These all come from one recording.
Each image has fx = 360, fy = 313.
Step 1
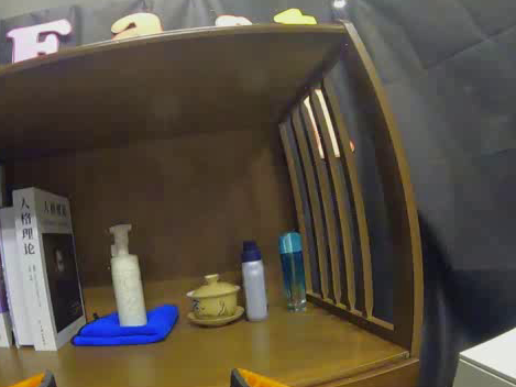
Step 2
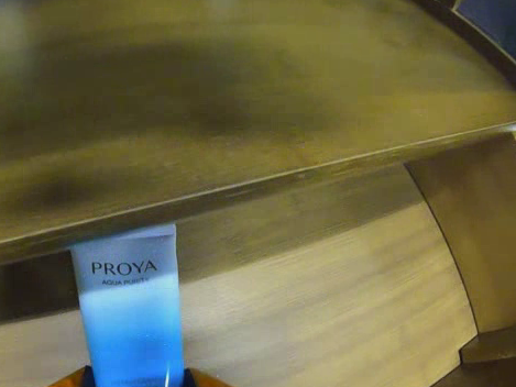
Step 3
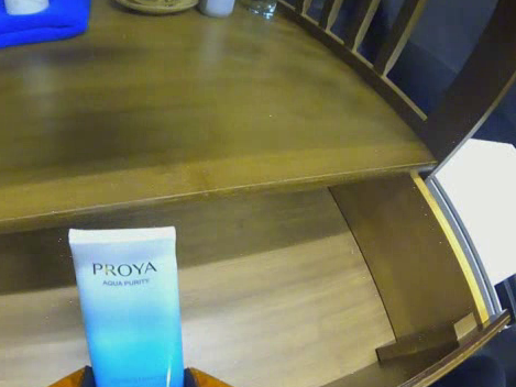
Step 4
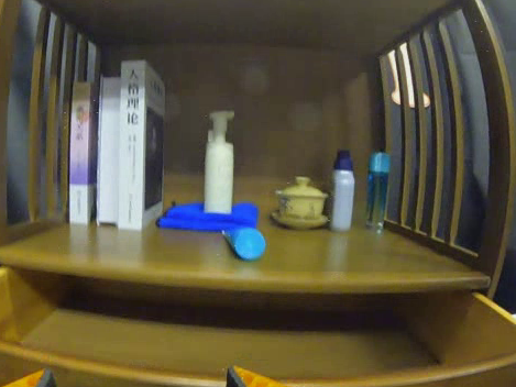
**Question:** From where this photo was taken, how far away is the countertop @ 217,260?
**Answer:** It's about 35.4 cm away.

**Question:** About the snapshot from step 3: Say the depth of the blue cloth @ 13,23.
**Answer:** That's 22.3 cm.

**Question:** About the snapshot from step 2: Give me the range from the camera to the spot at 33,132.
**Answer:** 7.9 cm or so.

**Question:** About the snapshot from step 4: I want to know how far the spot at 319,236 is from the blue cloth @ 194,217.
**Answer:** My estimate is 18.2 cm.

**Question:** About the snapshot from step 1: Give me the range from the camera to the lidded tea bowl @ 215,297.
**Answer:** I'd say 50.9 cm.

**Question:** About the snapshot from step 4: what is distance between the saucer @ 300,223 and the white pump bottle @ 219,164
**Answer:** Around 16.1 cm.

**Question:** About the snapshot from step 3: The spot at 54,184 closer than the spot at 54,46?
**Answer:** Yes

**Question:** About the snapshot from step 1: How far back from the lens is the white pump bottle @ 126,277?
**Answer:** I'd estimate 50.3 cm.

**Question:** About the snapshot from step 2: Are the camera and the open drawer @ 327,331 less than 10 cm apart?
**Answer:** No

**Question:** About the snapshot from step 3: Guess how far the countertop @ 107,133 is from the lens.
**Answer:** 19.2 cm.

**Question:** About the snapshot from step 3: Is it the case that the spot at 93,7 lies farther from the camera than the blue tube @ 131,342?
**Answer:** Yes

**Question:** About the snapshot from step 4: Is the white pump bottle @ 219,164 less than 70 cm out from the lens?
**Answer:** Yes

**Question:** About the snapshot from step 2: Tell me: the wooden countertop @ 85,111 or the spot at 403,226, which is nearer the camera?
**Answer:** The wooden countertop @ 85,111, by the look of it.

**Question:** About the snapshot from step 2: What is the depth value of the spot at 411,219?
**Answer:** That's 25.6 cm.

